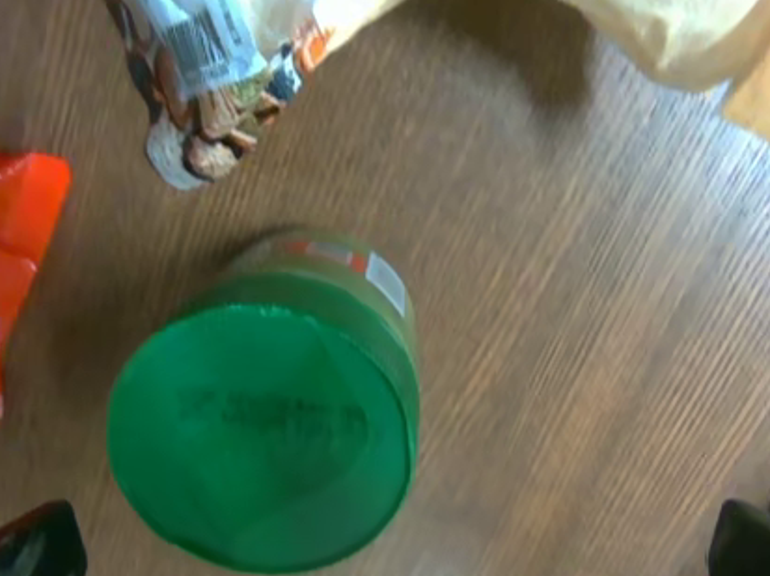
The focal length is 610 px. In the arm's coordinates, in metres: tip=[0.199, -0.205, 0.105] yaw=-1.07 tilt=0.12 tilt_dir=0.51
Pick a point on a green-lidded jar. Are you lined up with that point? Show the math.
Green-lidded jar: at (265, 399)
Going straight down, the gripper lands at: (403, 430)
Gap right in the picture ≈ -0.028 m
Gap up in the picture ≈ 0.007 m
Picture right, in the arm's axes = (cos(yaw), sin(yaw)) = (cos(-1.07), sin(-1.07)) = (0.480, -0.877)
Picture up, in the arm's axes = (-sin(yaw), cos(yaw)) = (0.877, 0.480)
Move = gap right * picture right + gap up * picture up = -0.028 * (0.480, -0.877) + 0.007 * (0.877, 0.480) = (-0.007, 0.028) m
Goal = tip + move = (0.199, -0.205) + (-0.007, 0.028) = (0.192, -0.177) m
Distance to move = sqrt((-0.007)^2 + 0.028^2) = 0.029 m
Lined up (within 0.02 m)? 0.029 >= 0.02, so no
